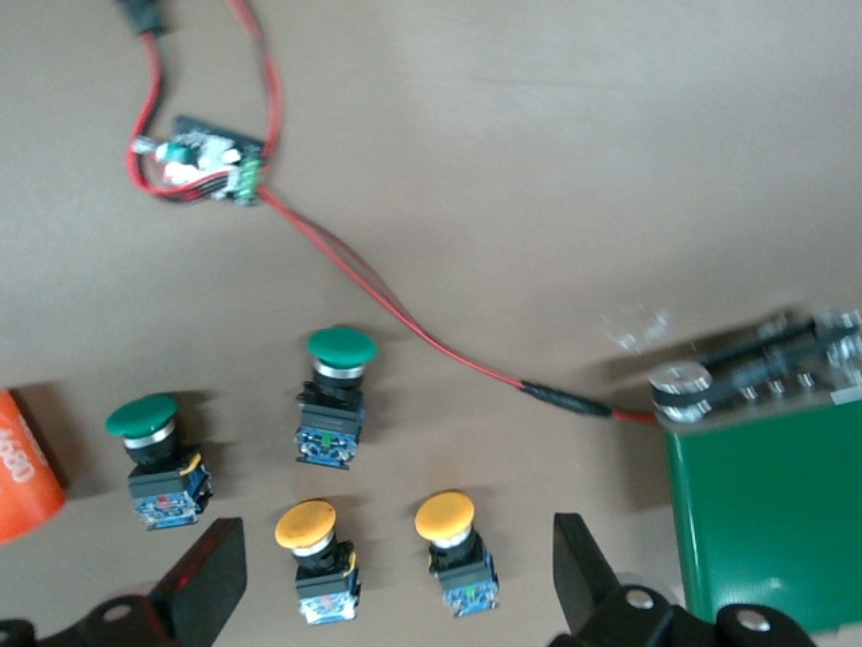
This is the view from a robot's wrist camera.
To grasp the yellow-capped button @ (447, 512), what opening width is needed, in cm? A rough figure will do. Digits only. 4
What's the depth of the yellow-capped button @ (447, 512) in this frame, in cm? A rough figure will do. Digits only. 33
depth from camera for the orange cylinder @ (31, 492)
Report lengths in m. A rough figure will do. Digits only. 0.31
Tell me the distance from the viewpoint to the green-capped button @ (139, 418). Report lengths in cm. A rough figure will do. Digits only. 30
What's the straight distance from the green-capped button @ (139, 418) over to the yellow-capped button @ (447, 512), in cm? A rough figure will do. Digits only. 19
